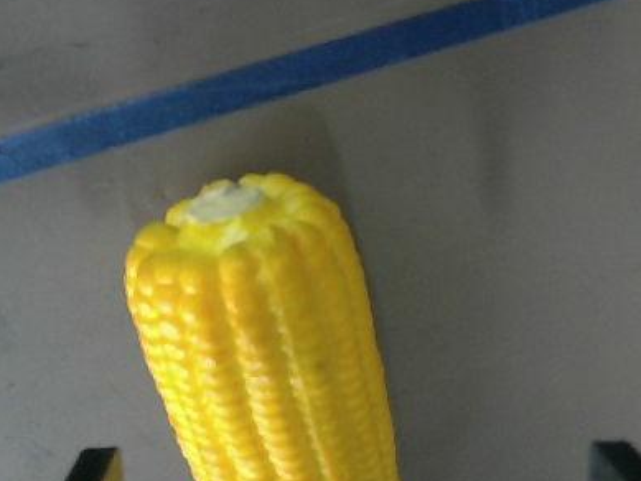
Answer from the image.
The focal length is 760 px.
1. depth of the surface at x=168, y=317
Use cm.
15.1 cm.
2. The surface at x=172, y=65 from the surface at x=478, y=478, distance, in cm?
16.6 cm.
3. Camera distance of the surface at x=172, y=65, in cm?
16.6 cm.
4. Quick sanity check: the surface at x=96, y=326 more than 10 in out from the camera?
No.
